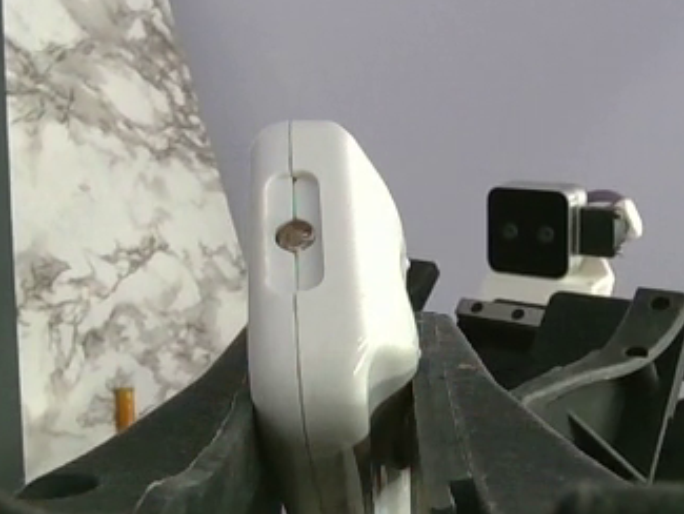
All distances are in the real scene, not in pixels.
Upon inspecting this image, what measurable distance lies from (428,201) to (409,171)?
0.112 feet

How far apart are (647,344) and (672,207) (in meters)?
0.506

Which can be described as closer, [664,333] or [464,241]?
[664,333]

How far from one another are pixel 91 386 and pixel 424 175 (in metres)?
0.395

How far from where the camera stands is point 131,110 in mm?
678

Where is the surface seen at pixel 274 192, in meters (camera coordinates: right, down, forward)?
(-0.009, -0.009, 0.112)

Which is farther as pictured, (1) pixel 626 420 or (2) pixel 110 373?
(2) pixel 110 373

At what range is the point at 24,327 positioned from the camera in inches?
18.90

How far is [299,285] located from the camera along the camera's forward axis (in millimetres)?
106

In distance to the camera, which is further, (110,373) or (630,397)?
(110,373)

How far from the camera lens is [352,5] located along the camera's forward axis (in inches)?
31.43

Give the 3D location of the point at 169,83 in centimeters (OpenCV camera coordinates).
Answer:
(-15.7, -15.9, 76.1)

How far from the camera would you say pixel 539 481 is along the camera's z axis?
7.6 centimetres

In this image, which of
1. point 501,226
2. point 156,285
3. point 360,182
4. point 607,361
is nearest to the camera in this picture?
point 360,182

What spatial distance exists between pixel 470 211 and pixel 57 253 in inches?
15.91

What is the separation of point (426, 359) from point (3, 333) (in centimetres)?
32.5

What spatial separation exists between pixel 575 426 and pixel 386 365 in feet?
0.568

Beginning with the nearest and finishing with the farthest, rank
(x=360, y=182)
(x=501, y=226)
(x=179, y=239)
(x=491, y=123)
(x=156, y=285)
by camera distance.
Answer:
(x=360, y=182), (x=501, y=226), (x=156, y=285), (x=179, y=239), (x=491, y=123)

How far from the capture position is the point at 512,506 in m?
0.066

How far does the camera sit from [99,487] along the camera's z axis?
7.7 cm

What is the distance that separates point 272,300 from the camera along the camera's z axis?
0.344ft

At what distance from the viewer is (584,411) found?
26.7 cm

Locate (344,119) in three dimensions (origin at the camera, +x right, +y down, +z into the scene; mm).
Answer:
(3, -136, 813)
